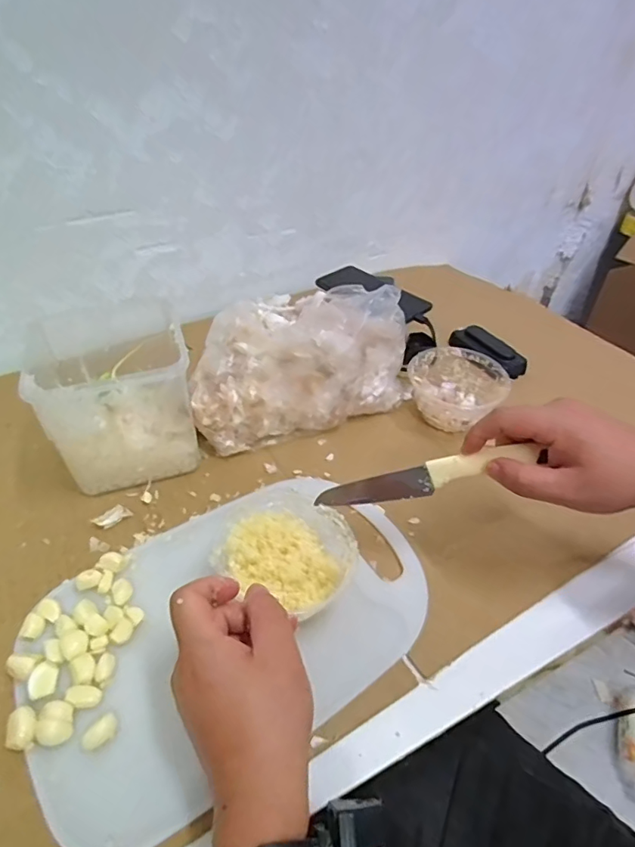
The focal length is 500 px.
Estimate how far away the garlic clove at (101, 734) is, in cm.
33.6
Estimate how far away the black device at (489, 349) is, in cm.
66.0
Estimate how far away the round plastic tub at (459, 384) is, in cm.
57.8
